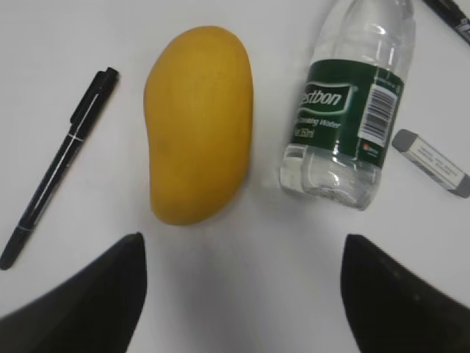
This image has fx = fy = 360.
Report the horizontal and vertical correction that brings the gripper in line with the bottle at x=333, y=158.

Right: 5.2 centimetres, then up: 0.6 centimetres

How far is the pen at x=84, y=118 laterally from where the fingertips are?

Left: 9.8 centimetres

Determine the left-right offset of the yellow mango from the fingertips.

Left: 2.3 centimetres

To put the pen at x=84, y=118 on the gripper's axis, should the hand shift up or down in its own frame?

Up

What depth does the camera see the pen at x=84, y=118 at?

About 22.8 centimetres

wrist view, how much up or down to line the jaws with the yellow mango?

Up: 3.9 centimetres

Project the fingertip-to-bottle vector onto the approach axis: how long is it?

About 9.1 centimetres

